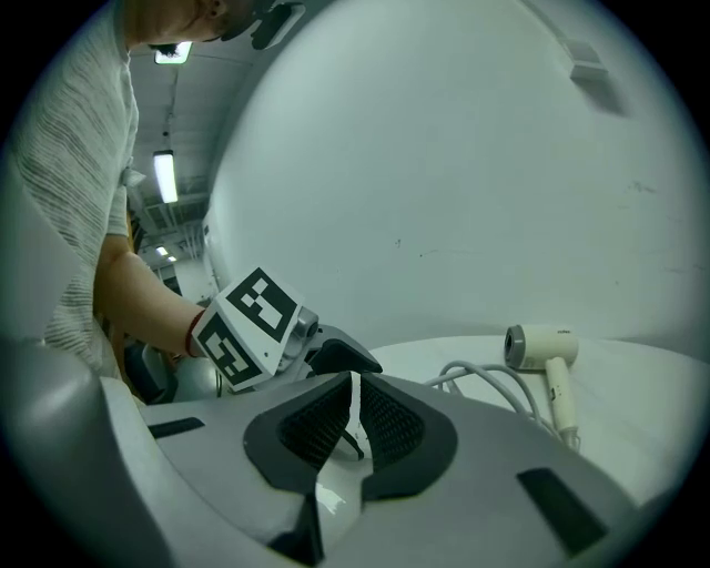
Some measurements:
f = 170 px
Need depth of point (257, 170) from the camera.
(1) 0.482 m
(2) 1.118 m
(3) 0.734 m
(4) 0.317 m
(3) 0.734 m

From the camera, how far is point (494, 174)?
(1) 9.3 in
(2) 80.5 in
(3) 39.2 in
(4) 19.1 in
(1) 9.3 in

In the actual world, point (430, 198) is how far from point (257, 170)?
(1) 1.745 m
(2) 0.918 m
(2) 0.918 m

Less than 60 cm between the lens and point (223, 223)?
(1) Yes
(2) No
(2) No

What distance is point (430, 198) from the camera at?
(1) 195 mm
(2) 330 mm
(2) 330 mm

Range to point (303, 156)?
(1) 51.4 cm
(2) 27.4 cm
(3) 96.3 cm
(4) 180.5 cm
(1) 51.4 cm

